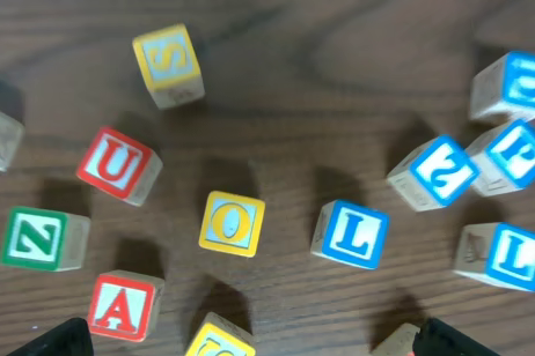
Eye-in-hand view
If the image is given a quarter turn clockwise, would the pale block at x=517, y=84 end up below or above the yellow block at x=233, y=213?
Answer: below
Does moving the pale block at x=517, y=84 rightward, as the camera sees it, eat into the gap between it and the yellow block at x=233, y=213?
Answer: no
